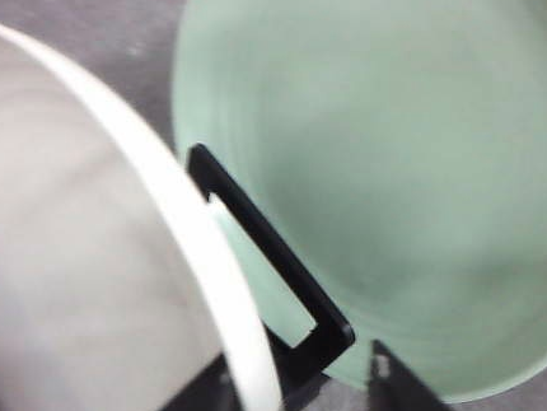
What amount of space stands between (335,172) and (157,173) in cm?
16.4

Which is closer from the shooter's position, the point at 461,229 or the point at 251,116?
the point at 461,229

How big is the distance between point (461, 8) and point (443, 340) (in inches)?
5.32

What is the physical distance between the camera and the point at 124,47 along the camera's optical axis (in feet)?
1.19

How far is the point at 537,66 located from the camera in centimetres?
21.0

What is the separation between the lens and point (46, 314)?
20.6 cm

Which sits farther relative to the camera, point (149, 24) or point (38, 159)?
point (149, 24)

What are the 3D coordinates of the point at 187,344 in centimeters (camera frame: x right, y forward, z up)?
(-2.4, 16.5, -4.0)

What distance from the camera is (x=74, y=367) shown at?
0.663ft

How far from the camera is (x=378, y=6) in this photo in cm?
23.7

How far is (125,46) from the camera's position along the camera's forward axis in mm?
363

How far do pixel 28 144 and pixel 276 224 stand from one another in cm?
13.5

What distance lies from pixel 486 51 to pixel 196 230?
0.515ft

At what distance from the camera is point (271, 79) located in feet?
0.91

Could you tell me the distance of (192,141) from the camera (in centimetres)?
29.3

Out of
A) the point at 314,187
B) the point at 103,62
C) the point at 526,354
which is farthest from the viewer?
the point at 103,62

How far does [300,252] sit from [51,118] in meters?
0.15

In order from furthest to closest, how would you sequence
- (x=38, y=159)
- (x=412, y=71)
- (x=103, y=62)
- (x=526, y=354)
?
(x=103, y=62), (x=412, y=71), (x=526, y=354), (x=38, y=159)

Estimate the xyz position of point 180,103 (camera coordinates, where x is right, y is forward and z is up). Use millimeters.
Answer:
(-46, 291, 50)

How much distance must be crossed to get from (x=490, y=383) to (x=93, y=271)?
0.497 feet

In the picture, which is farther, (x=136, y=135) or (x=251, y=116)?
(x=251, y=116)

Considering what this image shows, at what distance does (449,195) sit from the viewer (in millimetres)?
237

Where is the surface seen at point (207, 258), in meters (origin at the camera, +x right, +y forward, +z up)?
(-0.013, 0.113, -0.010)
